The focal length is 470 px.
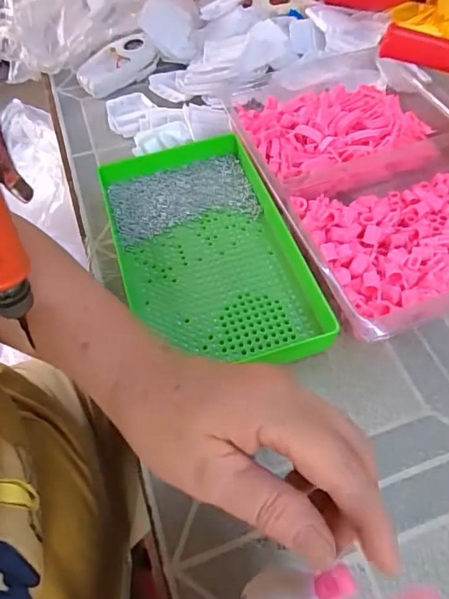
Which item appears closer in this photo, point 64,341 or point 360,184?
point 64,341

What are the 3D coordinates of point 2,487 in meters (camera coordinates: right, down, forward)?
(-0.138, 0.116, 0.303)

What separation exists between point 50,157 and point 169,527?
0.944 m

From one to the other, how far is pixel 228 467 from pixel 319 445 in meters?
0.040

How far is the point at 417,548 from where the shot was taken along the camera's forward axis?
31.8 centimetres

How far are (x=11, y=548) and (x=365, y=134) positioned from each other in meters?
0.459

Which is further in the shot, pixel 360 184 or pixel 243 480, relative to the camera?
pixel 360 184

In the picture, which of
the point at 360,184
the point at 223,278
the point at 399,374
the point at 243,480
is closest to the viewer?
the point at 243,480

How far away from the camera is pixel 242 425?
0.211m

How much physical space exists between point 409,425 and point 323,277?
0.408 ft

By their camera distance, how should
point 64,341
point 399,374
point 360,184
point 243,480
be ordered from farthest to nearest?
point 360,184 → point 399,374 → point 64,341 → point 243,480

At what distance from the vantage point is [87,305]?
287 millimetres

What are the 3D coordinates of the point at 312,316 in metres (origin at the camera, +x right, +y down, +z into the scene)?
(0.072, 0.012, 0.389)

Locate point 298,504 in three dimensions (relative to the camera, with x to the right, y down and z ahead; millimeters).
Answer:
(30, 84, 206)

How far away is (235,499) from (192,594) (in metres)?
0.141

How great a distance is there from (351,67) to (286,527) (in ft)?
1.714

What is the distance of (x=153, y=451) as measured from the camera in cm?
22.4

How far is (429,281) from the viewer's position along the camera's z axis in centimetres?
38.3

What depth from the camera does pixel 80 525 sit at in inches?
14.11

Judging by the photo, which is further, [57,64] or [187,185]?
[57,64]

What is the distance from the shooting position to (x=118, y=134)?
21.09 inches

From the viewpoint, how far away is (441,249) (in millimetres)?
399

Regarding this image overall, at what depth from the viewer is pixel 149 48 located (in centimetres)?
58.6
